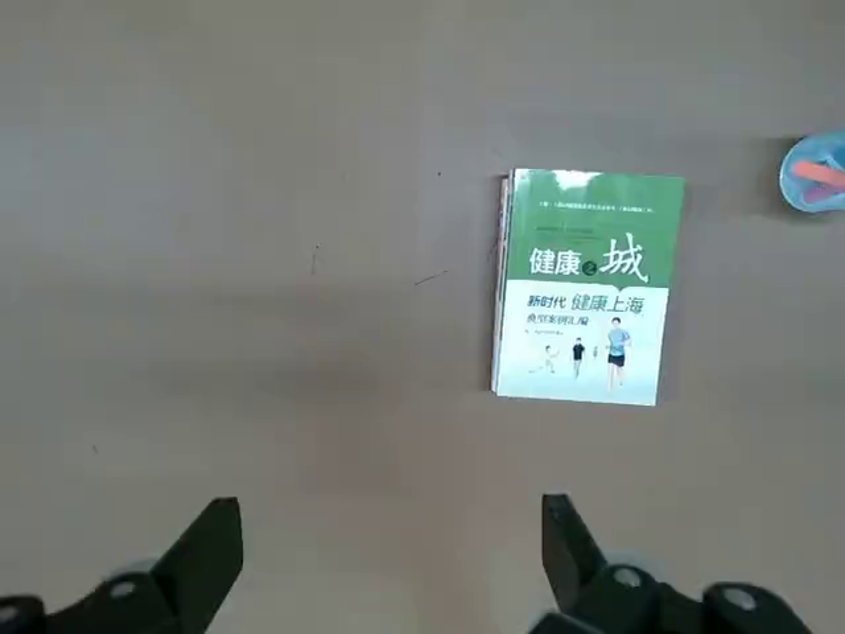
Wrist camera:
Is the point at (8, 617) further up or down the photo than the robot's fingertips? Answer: In the photo, the point at (8, 617) appears further down.
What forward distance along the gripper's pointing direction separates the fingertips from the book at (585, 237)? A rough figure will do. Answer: 38 centimeters more.
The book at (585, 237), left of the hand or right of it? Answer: right
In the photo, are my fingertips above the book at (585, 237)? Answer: No.
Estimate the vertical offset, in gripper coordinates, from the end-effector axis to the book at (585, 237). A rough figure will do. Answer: Shift 10 centimeters up.
